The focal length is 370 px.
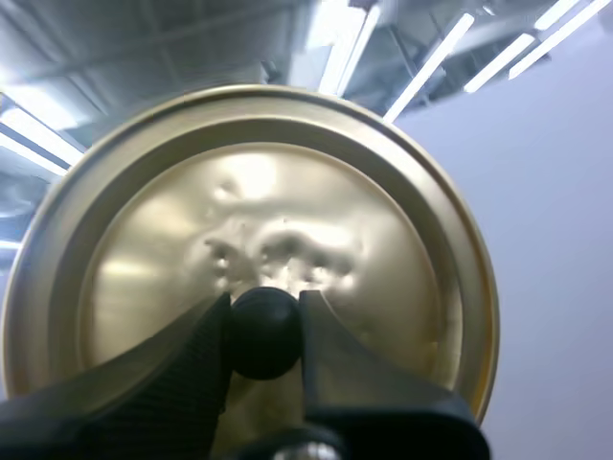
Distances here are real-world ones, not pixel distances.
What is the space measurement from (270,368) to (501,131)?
0.34 meters

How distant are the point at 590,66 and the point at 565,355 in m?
0.30

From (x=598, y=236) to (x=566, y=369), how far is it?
0.14 meters

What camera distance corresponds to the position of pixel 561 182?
0.38 metres

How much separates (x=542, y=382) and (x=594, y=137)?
26.3 centimetres

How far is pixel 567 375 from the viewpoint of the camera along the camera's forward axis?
382 millimetres

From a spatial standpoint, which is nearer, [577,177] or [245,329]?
[245,329]

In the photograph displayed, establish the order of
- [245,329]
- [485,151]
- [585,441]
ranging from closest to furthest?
[245,329]
[485,151]
[585,441]

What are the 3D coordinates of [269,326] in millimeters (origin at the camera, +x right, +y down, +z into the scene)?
(-14, 31, 118)

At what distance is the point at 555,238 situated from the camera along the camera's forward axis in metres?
0.38

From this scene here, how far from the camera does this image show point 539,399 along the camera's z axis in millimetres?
371

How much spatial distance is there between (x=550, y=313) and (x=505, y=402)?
0.331 feet

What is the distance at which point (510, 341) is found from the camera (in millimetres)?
361

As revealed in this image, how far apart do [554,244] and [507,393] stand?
0.16m

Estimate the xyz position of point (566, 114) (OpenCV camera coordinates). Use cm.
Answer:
(26.2, -11.8, 38.1)

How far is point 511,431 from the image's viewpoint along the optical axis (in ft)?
1.19

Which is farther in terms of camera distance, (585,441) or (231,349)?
(585,441)

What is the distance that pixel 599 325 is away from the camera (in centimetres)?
39.5

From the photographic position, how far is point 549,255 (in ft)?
1.23

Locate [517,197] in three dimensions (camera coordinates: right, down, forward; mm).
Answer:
(200, -30, 362)

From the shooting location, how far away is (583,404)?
1.271 ft

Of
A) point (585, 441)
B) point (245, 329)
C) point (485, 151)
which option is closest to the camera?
point (245, 329)
